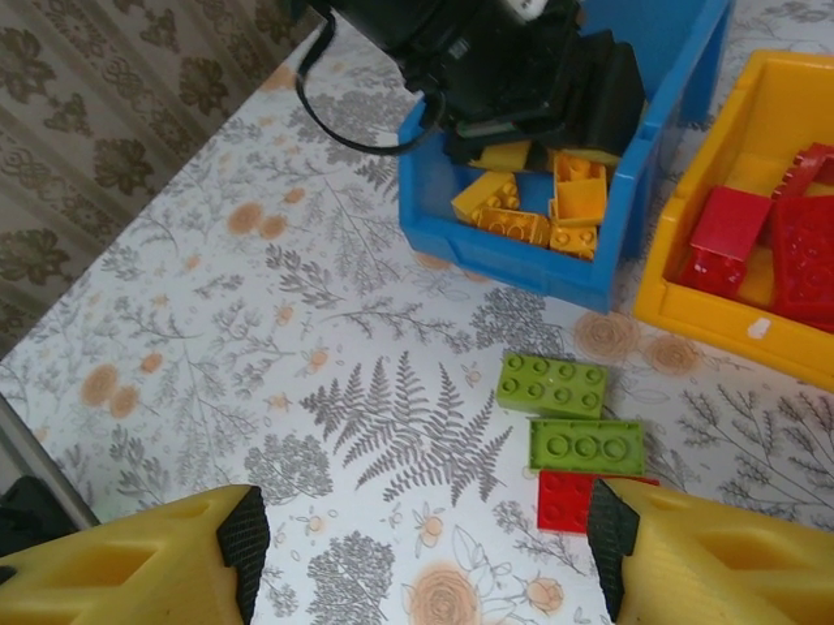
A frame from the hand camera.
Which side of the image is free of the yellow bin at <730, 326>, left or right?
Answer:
left
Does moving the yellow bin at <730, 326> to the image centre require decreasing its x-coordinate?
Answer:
yes
